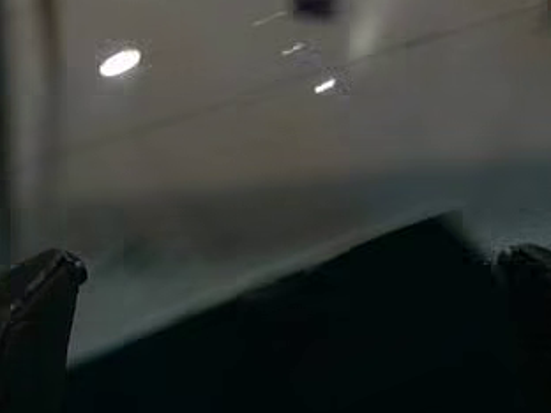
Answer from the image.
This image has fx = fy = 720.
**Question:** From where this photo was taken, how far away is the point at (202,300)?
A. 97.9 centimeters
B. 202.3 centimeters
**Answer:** A.

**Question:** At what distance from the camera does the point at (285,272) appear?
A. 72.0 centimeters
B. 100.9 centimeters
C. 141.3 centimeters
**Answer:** B.

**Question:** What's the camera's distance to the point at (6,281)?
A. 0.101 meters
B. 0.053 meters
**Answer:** A.

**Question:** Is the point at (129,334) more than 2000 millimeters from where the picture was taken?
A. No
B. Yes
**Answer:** A.

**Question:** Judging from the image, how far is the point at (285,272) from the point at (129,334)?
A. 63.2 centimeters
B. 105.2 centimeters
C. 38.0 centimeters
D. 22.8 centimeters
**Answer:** D.

